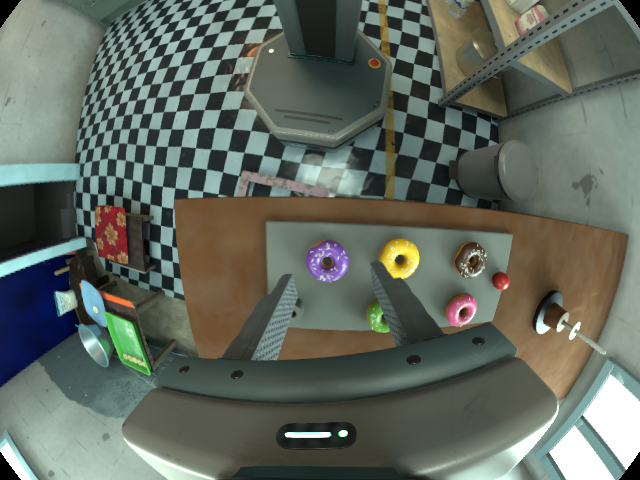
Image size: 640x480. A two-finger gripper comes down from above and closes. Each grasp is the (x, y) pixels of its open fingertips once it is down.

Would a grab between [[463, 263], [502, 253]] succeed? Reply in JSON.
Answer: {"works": false, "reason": "finger_hits_object"}

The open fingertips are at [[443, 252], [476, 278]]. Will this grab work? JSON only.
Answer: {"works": true}

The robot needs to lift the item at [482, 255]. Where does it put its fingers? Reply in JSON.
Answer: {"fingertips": [[454, 281], [477, 234]]}

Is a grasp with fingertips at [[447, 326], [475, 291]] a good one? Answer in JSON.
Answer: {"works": true}

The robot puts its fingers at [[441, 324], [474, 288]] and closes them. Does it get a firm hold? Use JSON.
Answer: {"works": true}

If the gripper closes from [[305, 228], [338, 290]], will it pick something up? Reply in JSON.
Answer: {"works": true}

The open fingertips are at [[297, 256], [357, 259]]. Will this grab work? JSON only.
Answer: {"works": true}

